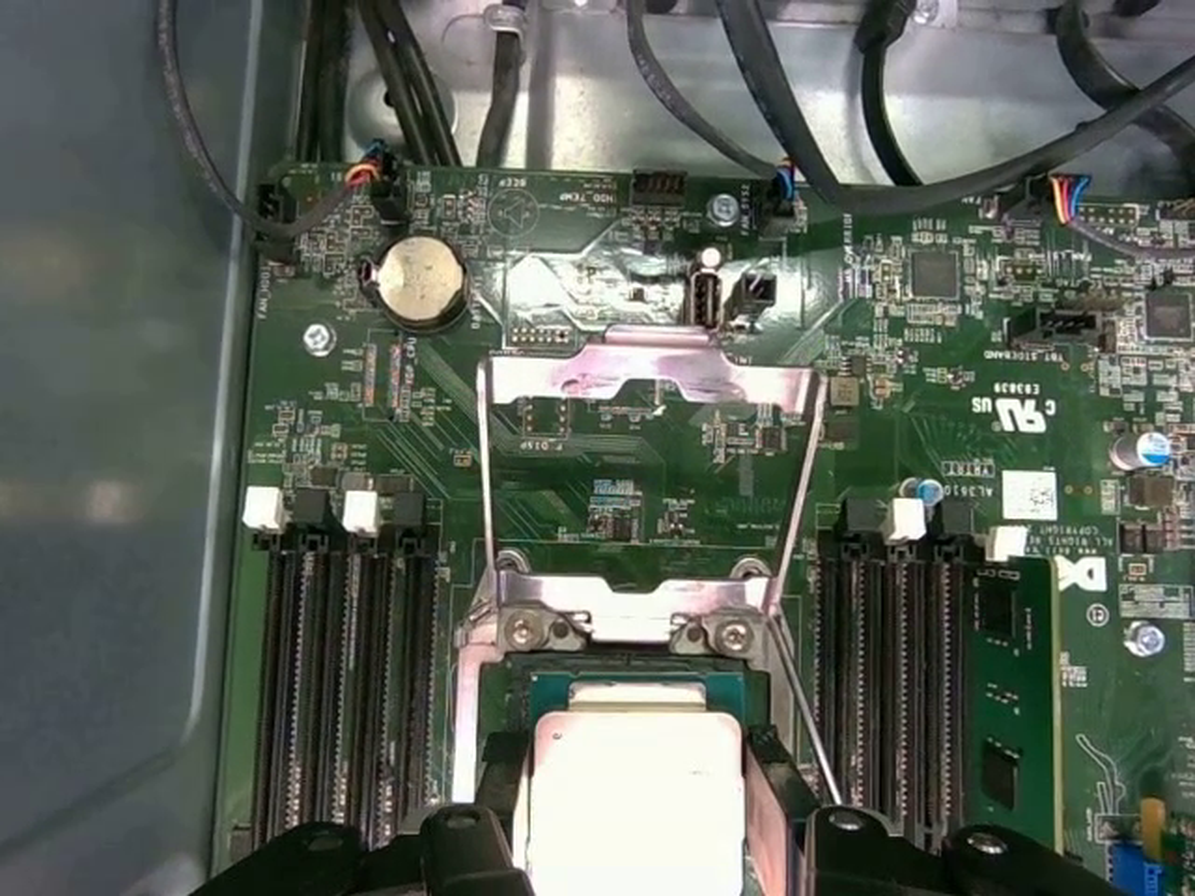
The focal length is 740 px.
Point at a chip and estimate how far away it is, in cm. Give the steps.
Position in the image: (936, 269)
Edge pixels: (912, 274), (958, 274)
Size in pixels = 958 - 912 = 46 px
True size ~ 1.2 cm
Depth = focal length * true size / size in pixels = 740 * 1.2 / 46 = 19.3 cm
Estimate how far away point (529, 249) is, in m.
0.177
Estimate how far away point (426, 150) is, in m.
0.190
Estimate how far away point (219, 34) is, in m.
0.158
